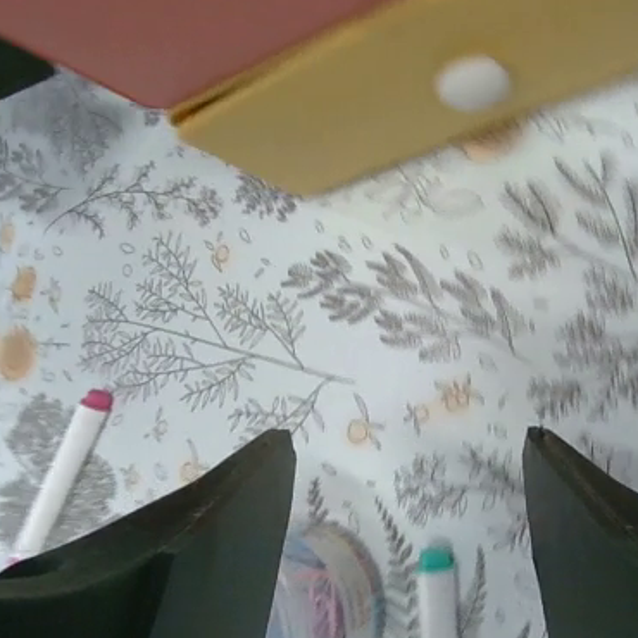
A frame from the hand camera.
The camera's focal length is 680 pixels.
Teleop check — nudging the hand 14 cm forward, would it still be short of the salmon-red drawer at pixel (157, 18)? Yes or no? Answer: No
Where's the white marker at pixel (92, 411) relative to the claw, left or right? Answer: left
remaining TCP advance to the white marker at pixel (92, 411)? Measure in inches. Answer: 4.0
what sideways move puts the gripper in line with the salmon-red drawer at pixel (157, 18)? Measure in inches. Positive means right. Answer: -2.4
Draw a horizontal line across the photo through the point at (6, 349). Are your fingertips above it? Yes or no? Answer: No
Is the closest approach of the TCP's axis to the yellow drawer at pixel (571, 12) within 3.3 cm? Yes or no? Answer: No
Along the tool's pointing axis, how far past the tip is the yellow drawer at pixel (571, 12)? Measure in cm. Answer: 10.8
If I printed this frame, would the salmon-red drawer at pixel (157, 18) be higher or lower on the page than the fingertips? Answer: Higher
